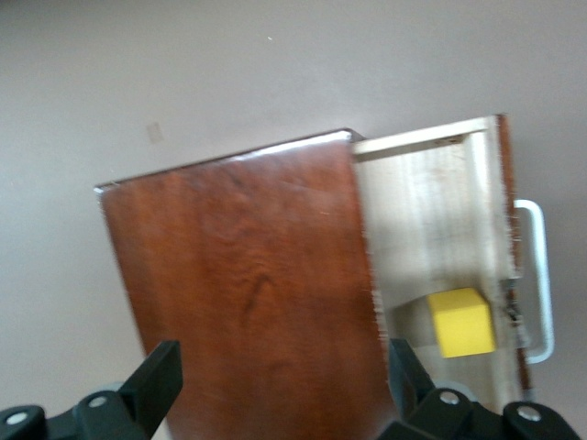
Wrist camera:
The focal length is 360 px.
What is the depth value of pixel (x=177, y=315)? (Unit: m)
Roughly 0.361 meters.

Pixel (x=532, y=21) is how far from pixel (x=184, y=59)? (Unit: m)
I get 0.454 meters.

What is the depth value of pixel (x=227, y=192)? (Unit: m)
Around 0.322 meters.

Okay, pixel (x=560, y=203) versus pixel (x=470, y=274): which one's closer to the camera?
I'd say pixel (x=470, y=274).

